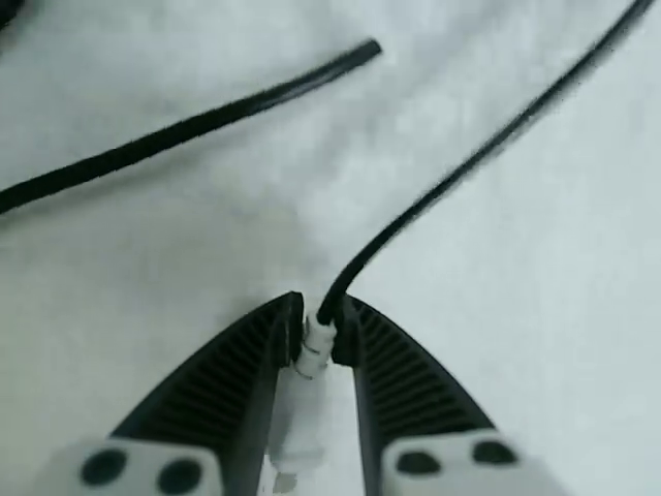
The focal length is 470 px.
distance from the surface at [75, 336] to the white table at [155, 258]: 0.04 metres.
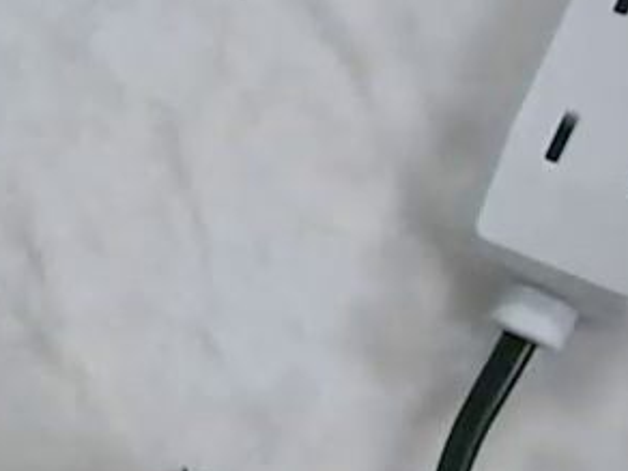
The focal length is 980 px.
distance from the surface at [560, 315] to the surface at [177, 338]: 0.06 metres.
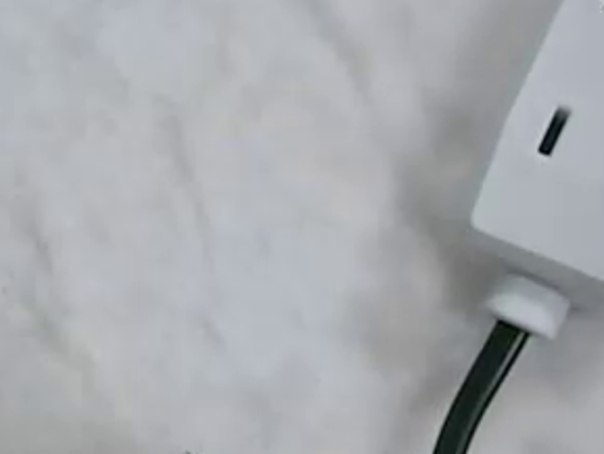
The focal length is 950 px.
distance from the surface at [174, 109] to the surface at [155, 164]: 0.01 metres.
